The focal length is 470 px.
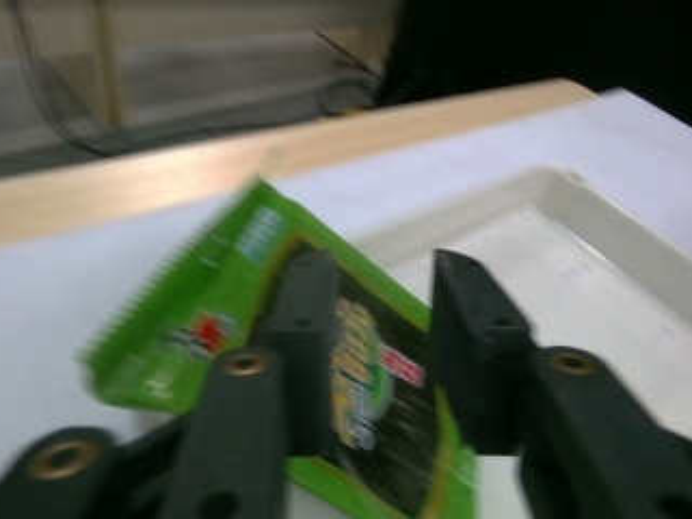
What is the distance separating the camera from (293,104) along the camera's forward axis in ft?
5.757

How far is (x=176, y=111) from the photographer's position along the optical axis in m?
1.540

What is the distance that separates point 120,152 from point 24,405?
4.305 ft

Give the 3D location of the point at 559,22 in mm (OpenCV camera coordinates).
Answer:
(598, -665, 1319)

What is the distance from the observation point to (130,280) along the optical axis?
0.234 m

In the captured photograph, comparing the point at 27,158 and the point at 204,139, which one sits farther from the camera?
the point at 204,139

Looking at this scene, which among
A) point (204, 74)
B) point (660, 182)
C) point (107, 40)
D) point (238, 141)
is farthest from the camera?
point (204, 74)

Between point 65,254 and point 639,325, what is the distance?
33.9cm

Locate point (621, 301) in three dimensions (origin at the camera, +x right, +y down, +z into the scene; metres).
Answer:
(0.183, 0.028, 0.314)

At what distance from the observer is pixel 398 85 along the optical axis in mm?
1520

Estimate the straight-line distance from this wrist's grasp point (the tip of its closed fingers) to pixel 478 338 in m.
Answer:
0.041

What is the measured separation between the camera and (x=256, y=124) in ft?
5.262

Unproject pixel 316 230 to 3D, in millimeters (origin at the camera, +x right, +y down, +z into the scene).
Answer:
(-12, -12, 198)

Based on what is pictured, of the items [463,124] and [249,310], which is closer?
[249,310]

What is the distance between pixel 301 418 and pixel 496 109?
514 millimetres

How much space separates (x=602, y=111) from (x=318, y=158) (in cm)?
36.8

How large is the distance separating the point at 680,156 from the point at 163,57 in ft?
5.763

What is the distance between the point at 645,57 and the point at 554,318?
48.48 inches

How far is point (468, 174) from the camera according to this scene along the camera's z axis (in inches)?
15.20

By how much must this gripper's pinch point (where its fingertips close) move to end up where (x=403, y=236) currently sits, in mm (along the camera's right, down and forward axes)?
(26, -21, 162)

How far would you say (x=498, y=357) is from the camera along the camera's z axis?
0.240 ft

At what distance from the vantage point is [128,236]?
25.2cm

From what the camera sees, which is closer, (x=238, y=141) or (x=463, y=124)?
(x=238, y=141)

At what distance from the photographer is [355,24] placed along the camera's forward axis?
185.3 cm

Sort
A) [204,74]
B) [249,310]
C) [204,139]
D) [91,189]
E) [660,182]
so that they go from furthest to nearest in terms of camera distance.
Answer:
[204,74], [204,139], [660,182], [91,189], [249,310]

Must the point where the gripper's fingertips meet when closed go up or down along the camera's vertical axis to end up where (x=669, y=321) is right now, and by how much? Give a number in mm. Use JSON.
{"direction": "down", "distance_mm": 33}

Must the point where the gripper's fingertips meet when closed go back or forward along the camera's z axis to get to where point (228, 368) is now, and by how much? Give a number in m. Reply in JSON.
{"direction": "back", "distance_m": 0.046}
